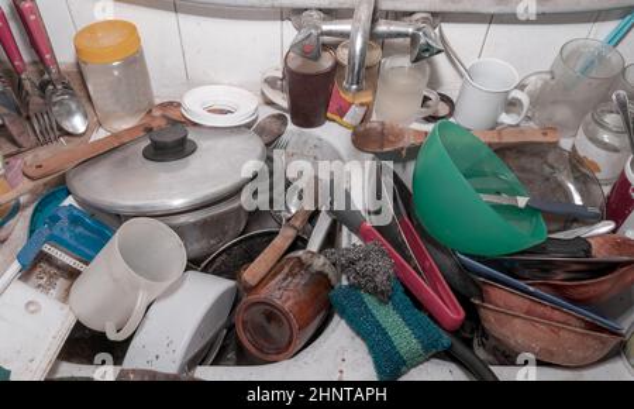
camera to the metal pot lid at column 168, row 176 distance pls

69.6 centimetres

Measure the width of the red handled utensil at column 406, row 272 from the image.

4.4 centimetres

Is the white ceramic mug at column 127, row 277's width bigger than 10 centimetres? Answer yes or no.

no

